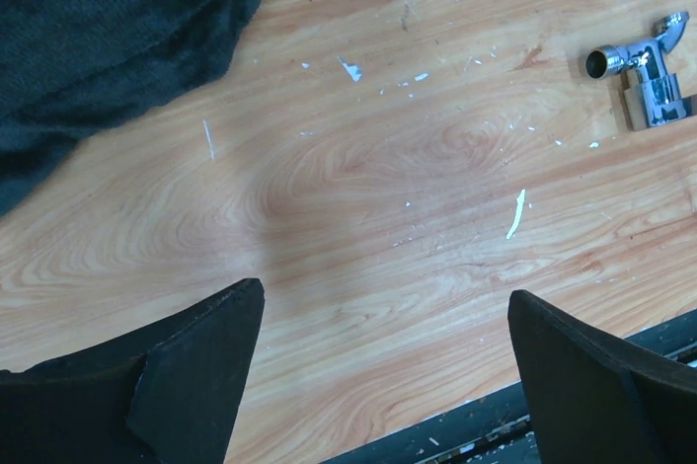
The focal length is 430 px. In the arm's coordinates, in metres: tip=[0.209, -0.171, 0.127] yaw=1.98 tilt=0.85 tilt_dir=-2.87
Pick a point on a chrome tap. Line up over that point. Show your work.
Chrome tap: pixel (657, 104)
Spot straight below the gripper: (356, 265)
Error right in the picture ≈ 0.183 m
Error up in the picture ≈ 0.104 m
Picture right, in the arm's axes = (cos(yaw), sin(yaw)) = (cos(1.98), sin(1.98)) = (-0.398, 0.917)
Picture up, in the arm's axes = (-sin(yaw), cos(yaw)) = (-0.917, -0.398)
Move = error right × picture right + error up × picture up = 0.183 × (-0.398, 0.917) + 0.104 × (-0.917, -0.398) = (-0.168, 0.126) m
New position = tip + move = (0.209, -0.171) + (-0.168, 0.126) = (0.041, -0.045) m
Distance to move = √((-0.168)² + 0.126²) = 0.210 m
Lined up to begin with (within 0.02 m)? 0.210 ≥ 0.02, so no
